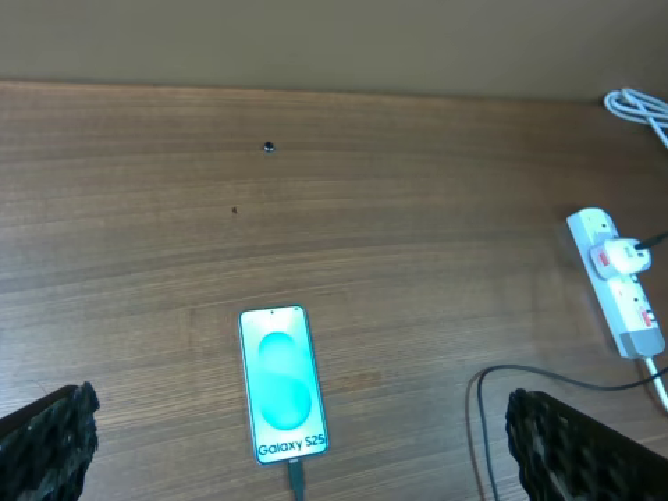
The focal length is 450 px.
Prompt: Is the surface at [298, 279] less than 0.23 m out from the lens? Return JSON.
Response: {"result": false}

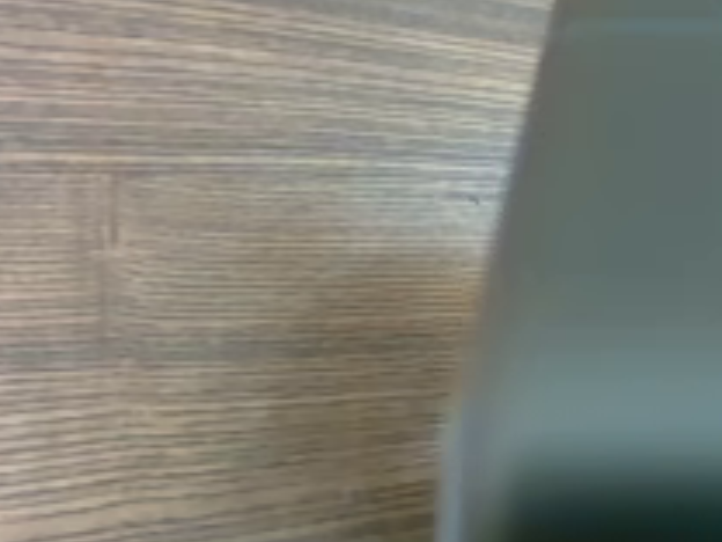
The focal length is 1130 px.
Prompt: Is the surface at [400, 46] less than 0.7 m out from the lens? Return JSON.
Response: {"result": true}

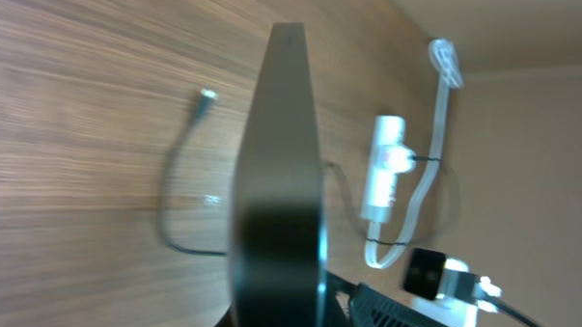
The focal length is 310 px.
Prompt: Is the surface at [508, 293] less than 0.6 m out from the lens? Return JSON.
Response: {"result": false}

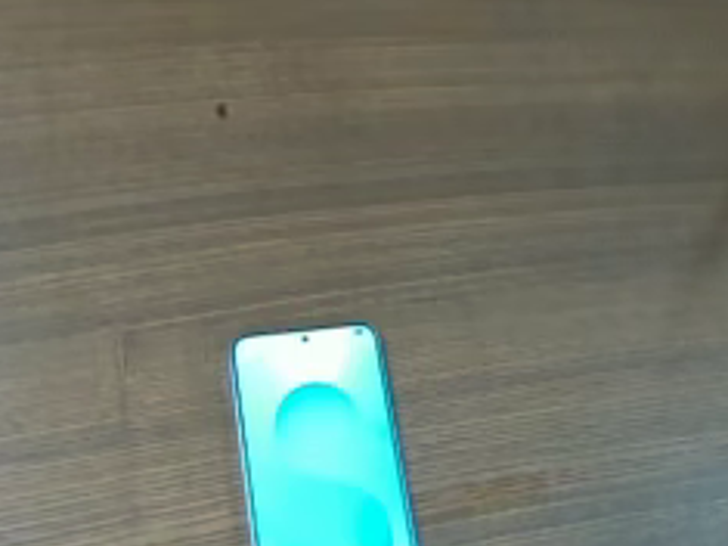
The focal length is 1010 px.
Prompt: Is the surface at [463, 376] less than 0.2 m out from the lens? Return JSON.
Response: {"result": false}

